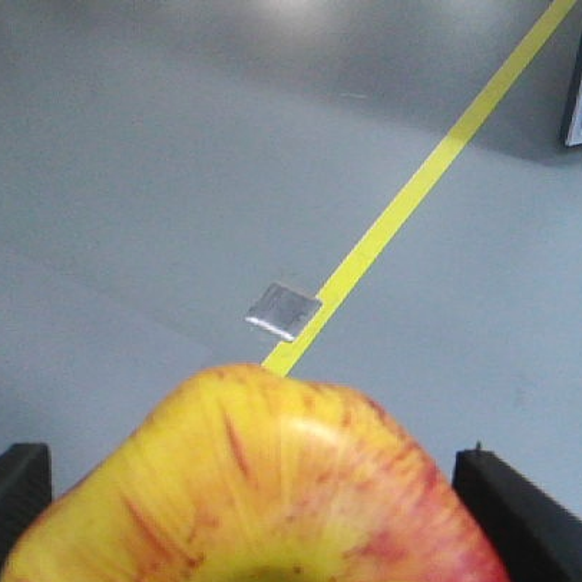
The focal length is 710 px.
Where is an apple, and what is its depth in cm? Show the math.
Location: (268, 538)
Edges: (32, 526), (476, 526)
Span in the image = 476 - 32 = 444 px
Actual span ≈ 6.2 cm
Distance from the camera = focal length · actual span / span in the image = 710 · 6.2 / 444 = 9.9 cm
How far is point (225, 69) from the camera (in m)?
1.993
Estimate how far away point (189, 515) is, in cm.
9.3
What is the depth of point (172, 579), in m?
0.092
